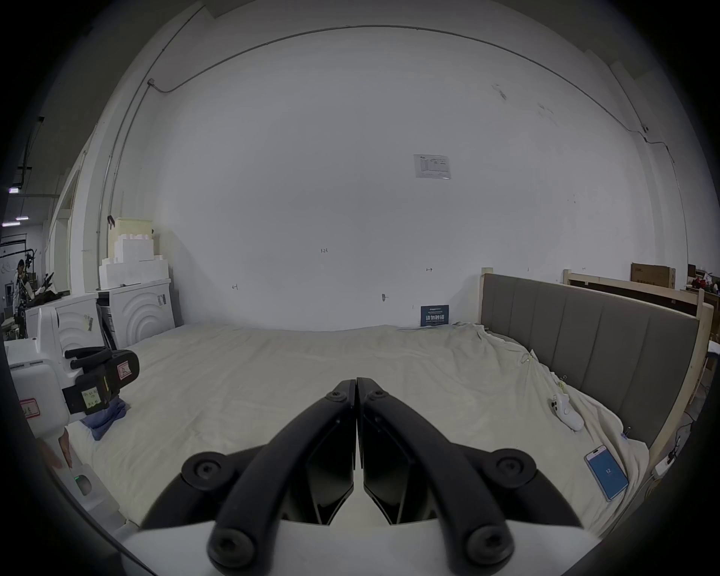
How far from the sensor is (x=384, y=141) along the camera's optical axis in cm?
108.5

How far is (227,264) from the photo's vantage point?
1242 mm

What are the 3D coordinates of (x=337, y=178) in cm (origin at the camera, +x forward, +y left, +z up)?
(113.7, 13.2, 64.4)

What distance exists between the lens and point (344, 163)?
1122 mm

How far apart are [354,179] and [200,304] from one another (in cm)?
138.1

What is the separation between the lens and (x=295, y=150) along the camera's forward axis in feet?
3.674

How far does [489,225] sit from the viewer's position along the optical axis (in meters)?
1.119

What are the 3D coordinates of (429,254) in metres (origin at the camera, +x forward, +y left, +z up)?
(1.168, -0.398, 0.197)

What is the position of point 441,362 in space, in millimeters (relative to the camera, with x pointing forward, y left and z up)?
(708, -293, -266)

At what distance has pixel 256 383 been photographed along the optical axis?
60.2cm

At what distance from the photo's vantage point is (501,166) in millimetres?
1050

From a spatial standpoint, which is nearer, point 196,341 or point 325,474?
point 325,474

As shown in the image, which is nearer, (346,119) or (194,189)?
(346,119)

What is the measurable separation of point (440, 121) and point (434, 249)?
0.863 m

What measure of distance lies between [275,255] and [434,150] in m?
1.169

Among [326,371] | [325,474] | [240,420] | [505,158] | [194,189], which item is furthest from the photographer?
[194,189]

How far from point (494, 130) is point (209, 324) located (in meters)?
2.397

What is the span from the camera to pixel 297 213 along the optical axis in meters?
1.178

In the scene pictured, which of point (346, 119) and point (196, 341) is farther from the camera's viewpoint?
point (346, 119)

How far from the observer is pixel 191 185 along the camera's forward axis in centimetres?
118.1

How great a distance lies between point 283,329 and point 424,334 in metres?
0.792

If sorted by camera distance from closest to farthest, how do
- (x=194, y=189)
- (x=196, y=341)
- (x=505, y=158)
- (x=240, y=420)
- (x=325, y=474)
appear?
1. (x=325, y=474)
2. (x=240, y=420)
3. (x=196, y=341)
4. (x=505, y=158)
5. (x=194, y=189)

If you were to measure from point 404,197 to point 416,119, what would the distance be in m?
0.561
